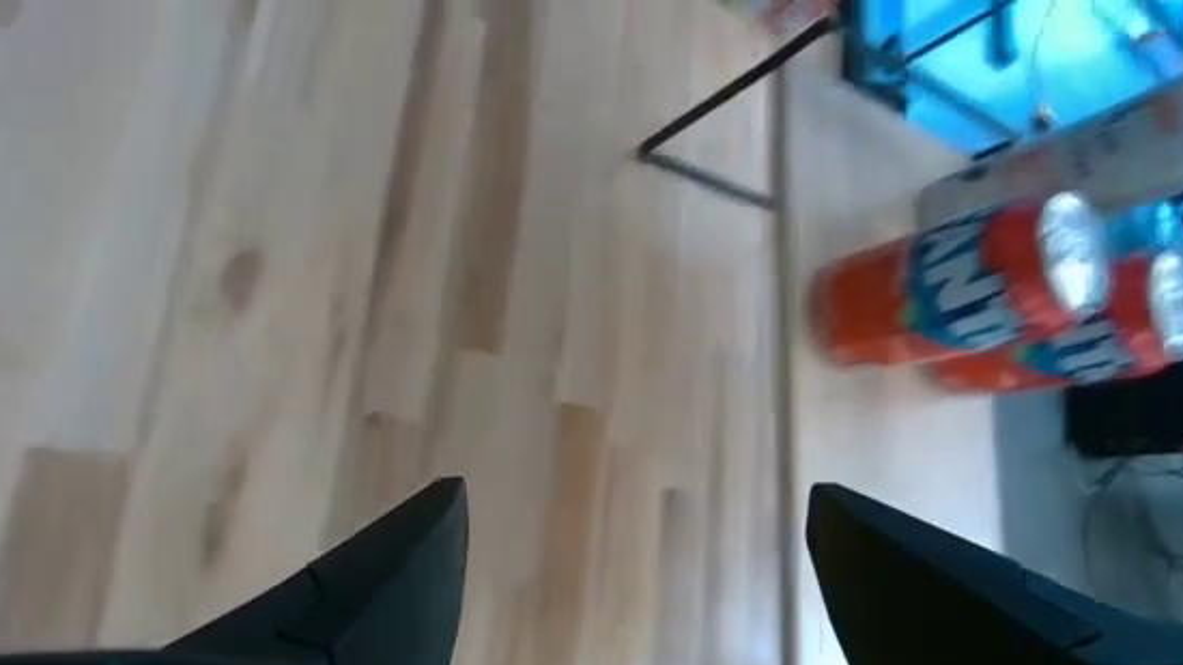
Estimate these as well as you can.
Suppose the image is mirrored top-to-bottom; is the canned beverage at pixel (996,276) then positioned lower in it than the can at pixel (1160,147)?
no
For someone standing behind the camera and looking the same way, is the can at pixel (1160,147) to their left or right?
right
